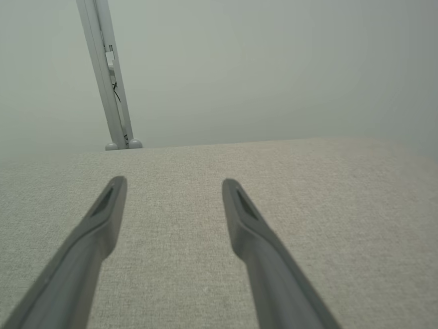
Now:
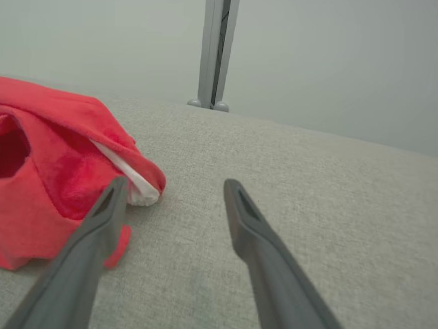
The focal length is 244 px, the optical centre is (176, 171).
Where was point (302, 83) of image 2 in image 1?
[188, 109]
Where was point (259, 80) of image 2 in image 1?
[156, 115]
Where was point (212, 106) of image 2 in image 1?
[127, 145]
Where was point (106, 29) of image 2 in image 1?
[14, 104]
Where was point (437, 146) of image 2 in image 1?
[301, 128]
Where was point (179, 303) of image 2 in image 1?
hidden
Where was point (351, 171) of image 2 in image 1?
[203, 168]
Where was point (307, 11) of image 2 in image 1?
[171, 57]
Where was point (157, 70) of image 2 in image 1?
[69, 127]
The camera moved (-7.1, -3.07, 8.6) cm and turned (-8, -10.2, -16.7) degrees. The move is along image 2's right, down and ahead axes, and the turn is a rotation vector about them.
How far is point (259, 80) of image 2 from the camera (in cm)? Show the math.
Match in image 1: (156, 115)
Lens distortion: small
With the camera's turn undone = (156, 115) rotated by (8, 10.2, 16.7) degrees = (222, 80)
Shift in x = 222 - 259 = -37 px
Pixels from centre = 222 - 176 = 46 px
Depth = (focal length × move right - pixels from centre × move ahead) / shift = (244 × (-7.1) - 46 × 8.6) / (-37) = (-1732.4 - 395.6) / (-37) = -2128 / (-37) = 57.5 cm
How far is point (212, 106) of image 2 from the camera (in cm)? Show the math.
Match in image 1: (127, 145)
Lens distortion: small
With the camera's turn undone = (127, 145) rotated by (8, 10.2, 16.7) degrees = (184, 104)
Shift in x = 184 - 212 = -28 px
Pixels from centre = 184 - 176 = 8 px
Depth = (focal length × move right - pixels from centre × move ahead) / shift = (244 × (-7.1) - 8 × 8.6) / (-28) = (-1732.4 - 68.8) / (-28) = -1801.2 / (-28) = 64.3 cm
